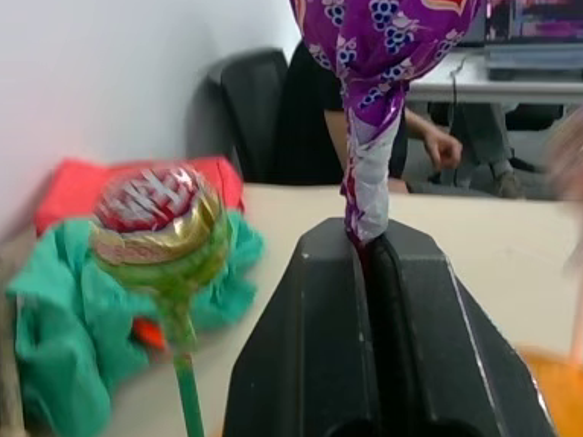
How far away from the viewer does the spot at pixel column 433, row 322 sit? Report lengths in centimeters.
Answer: 6.8 centimeters
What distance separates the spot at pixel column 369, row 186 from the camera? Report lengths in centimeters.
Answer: 8.9 centimeters
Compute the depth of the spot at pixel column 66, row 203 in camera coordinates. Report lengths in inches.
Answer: 25.8 inches
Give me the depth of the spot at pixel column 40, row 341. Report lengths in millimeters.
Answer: 432 millimeters
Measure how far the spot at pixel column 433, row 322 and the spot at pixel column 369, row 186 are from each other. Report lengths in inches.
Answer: 1.1 inches
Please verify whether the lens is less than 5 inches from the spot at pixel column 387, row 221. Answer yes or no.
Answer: Yes
